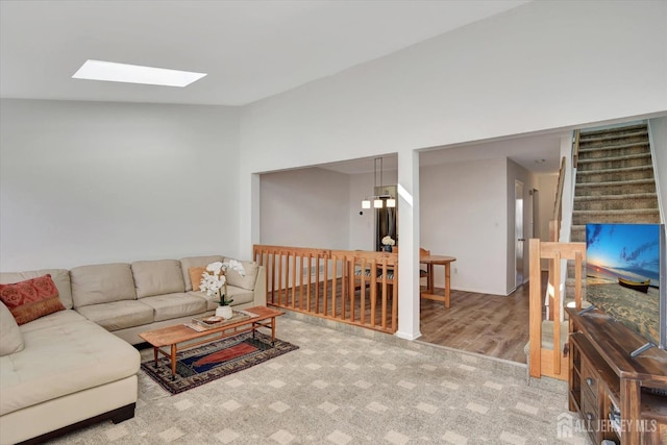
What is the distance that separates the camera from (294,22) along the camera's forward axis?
3.05m

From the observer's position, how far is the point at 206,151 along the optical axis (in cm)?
552

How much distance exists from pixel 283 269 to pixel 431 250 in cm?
297

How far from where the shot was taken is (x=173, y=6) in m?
2.56

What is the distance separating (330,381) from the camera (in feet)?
9.90

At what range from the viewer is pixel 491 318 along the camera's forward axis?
15.4ft

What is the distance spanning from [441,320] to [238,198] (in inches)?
146

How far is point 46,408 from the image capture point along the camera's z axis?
2133mm

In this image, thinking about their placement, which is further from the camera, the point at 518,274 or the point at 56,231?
the point at 518,274

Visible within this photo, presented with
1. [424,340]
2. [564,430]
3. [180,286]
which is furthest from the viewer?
[180,286]

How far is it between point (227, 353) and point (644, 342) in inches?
131

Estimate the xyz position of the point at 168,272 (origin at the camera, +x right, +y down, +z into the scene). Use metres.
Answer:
(-2.19, 0.66, 4.67)

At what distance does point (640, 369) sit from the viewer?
149cm

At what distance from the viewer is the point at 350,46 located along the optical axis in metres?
3.69

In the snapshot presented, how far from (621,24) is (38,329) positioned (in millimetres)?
5273

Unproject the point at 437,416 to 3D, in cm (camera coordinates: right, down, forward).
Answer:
(73, 137, 248)

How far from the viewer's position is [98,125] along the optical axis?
4.46 metres

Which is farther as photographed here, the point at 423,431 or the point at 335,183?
the point at 335,183

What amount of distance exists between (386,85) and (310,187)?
3584 mm

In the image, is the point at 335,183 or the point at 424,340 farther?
the point at 335,183

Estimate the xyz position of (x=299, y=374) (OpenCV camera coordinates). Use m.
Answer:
(-0.30, 1.37, 3.16)

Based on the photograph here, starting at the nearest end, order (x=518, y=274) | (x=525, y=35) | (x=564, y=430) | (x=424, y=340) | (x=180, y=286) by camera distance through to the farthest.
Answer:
(x=564, y=430) → (x=525, y=35) → (x=424, y=340) → (x=180, y=286) → (x=518, y=274)

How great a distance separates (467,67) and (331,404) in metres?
3.26
